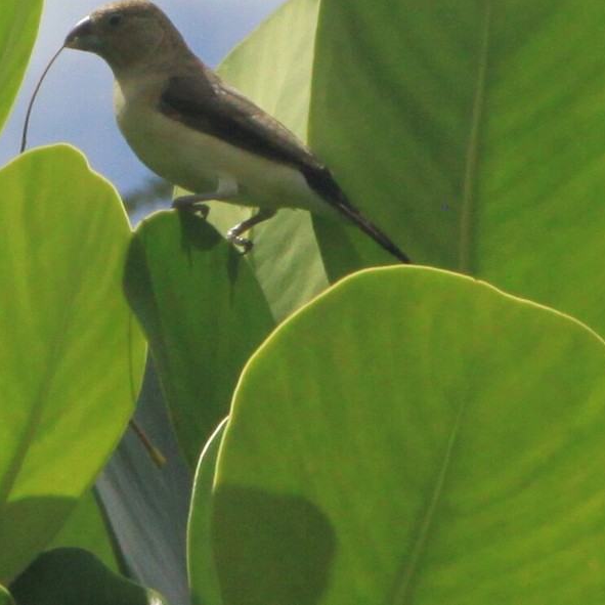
- Tell me the distance from the viewpoint to the small bird at [205, 124]. Answer in millimetres. Answer in a sentence.
- The scene depth at the small bird at [205, 124] is 488 mm.
